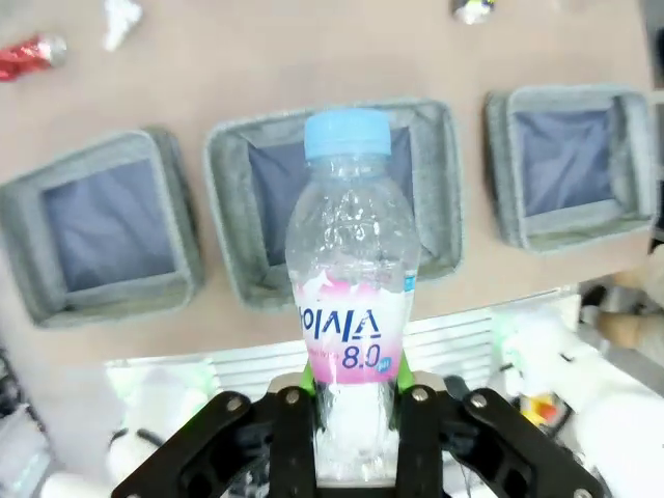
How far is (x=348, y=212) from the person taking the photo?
0.368ft

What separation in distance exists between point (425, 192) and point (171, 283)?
14.53 inches

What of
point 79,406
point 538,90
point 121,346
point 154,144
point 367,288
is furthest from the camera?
point 79,406

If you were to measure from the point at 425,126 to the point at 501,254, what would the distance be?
0.232m

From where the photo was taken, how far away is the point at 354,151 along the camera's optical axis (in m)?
0.114

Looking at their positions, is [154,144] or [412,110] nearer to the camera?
[154,144]

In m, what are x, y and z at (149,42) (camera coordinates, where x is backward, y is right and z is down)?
(-0.396, -0.244, -0.279)

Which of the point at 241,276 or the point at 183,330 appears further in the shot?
the point at 183,330

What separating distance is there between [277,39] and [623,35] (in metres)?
0.601

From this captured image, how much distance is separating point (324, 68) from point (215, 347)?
422mm

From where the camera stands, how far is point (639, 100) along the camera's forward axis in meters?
0.410

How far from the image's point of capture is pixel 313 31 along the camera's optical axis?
1.374 ft

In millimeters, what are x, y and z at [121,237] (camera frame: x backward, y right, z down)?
(-469, -299, -25)

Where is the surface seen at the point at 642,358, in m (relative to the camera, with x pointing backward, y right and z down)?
(-1.822, 2.023, 0.682)

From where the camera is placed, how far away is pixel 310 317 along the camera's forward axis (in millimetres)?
116

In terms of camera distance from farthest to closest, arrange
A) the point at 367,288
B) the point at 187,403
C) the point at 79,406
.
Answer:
1. the point at 79,406
2. the point at 187,403
3. the point at 367,288

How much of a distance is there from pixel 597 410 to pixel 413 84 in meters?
0.573

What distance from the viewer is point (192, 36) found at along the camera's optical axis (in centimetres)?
40.3

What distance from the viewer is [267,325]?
1.757 ft

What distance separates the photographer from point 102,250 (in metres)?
0.471

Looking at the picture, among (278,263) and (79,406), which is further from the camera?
(79,406)

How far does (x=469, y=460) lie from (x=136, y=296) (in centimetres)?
51.3

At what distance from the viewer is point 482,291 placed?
554 millimetres
